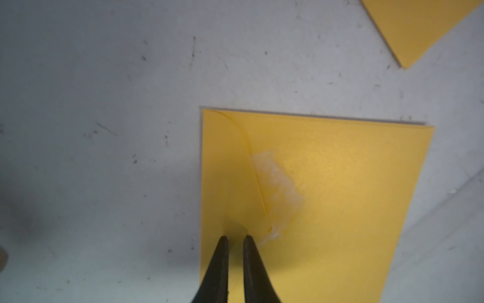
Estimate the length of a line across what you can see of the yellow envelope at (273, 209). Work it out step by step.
True span ≈ 11.0 cm
Edges: (201, 204), (404, 220)
Span in pixels = √((404 − 201)² + (220 − 204)²) = 204 px
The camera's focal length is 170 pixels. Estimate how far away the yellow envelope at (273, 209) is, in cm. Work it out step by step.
Depth = focal length × true span ÷ span in pixels = 170 × 11.0 ÷ 204 = 9.2 cm
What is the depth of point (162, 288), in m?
0.105
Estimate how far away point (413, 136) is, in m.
0.082
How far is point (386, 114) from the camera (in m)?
0.081
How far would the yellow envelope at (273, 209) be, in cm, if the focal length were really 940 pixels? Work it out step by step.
Depth = focal length × true span ÷ span in pixels = 940 × 11.0 ÷ 204 = 50.7 cm
